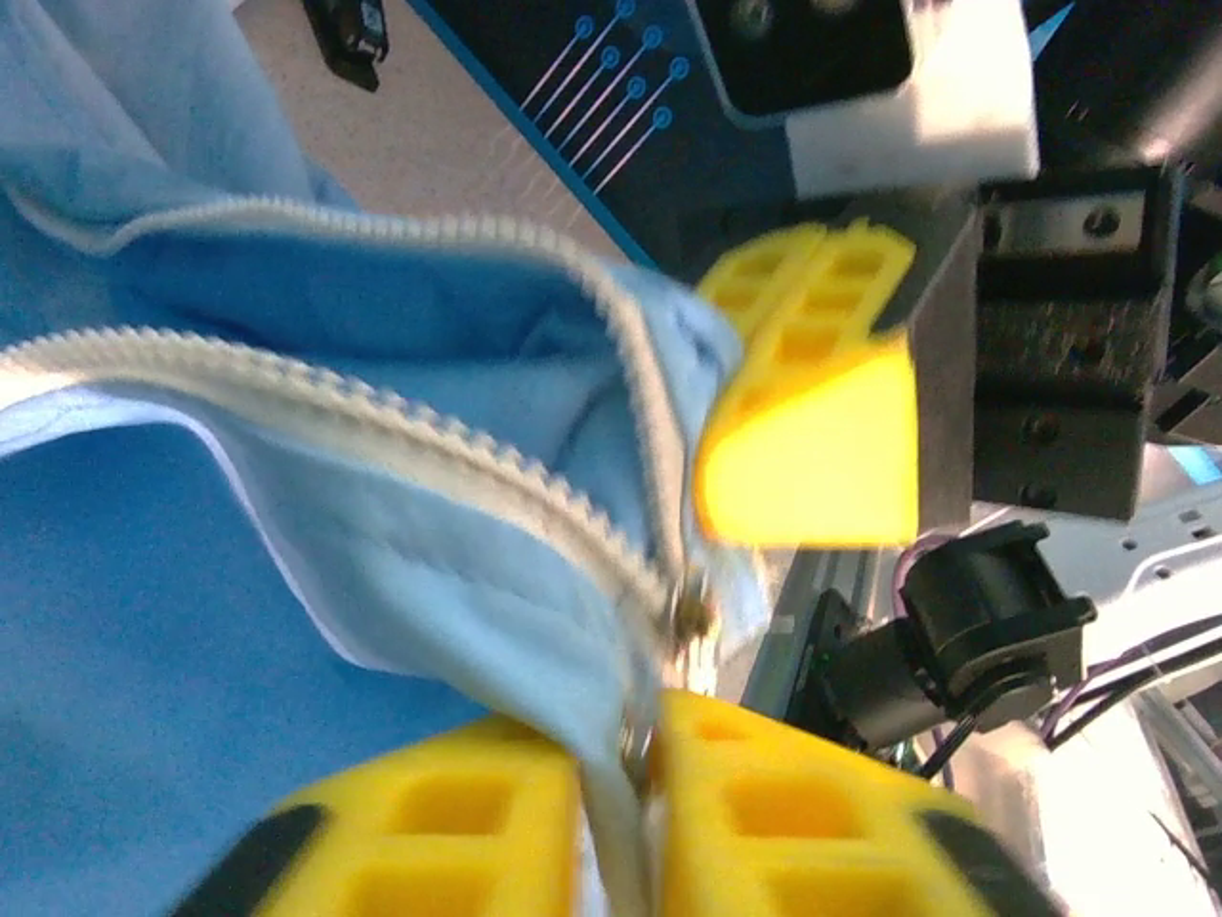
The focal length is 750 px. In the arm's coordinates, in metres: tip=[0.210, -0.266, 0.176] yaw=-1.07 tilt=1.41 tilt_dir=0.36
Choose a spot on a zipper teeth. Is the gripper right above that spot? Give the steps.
Zipper teeth: at (264, 377)
Where the gripper would land: below the image
Gap right in the image ≈ -0.057 m
Gap up in the image ≈ 0.017 m
Image right, in the arm's axes = (cos(yaw), sin(yaw)) = (cos(-1.07), sin(-1.07)) = (0.480, -0.877)
Image up, in the arm's axes = (-sin(yaw), cos(yaw)) = (0.877, 0.480)
Move = gap right × image right + gap up × image up = -0.057 × (0.480, -0.877) + 0.017 × (0.877, 0.480) = (-0.012, 0.058) m
New position = tip + move = (0.210, -0.266) + (-0.012, 0.058) = (0.198, -0.208) m
Length of the move = √((-0.012)² + 0.058²) = 0.059 m
Lined up (within 0.02 m)? 0.059 ≥ 0.02, so no
